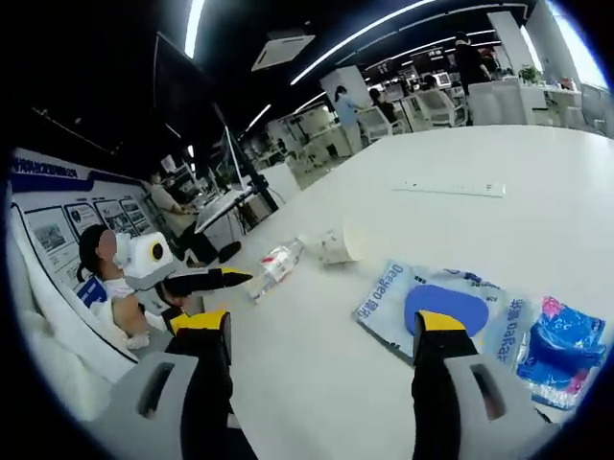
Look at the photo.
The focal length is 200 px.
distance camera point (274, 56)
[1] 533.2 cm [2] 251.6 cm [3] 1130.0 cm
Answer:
2
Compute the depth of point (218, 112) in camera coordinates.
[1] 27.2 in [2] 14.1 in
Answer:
1
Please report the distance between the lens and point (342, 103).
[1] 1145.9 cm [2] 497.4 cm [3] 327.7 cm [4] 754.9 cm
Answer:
3
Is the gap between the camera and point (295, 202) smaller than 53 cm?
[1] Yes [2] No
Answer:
2
